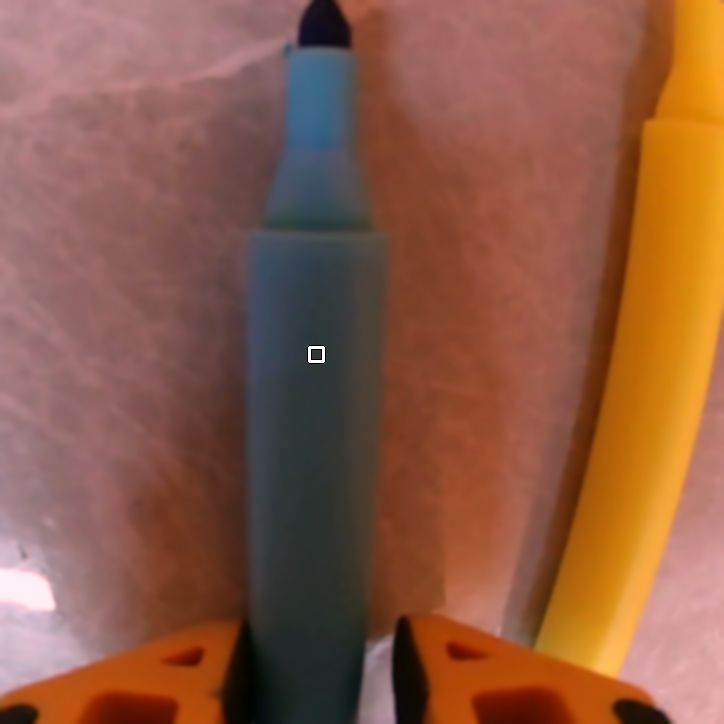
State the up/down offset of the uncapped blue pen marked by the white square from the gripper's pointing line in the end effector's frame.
up by 4.6 centimeters
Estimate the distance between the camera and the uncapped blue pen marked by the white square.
~7.0 centimeters
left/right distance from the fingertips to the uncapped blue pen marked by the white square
left by 0.1 centimeters
